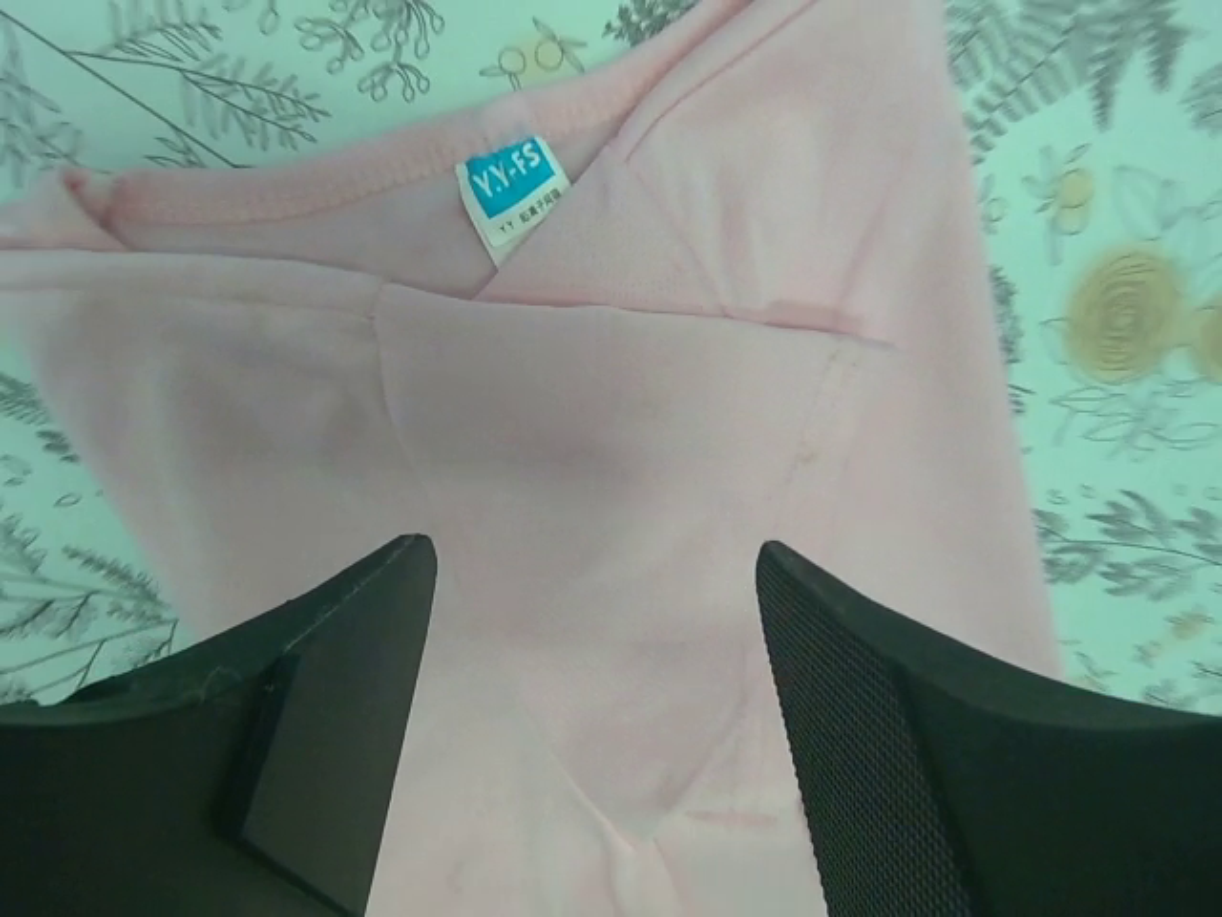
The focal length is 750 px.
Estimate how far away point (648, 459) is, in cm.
21.1
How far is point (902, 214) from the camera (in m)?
0.202
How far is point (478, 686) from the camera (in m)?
0.223
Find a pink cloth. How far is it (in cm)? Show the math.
Position in the image: (736, 352)
Edges: (153, 565), (1006, 413)
Apparent span = sqrt((1006 - 153)^2 + (565 - 413)^2) = 866 px
Actual span: about 24.7 cm
Depth = focal length * actual span / apparent span = 750 * 24.7 / 866 = 21.4 cm
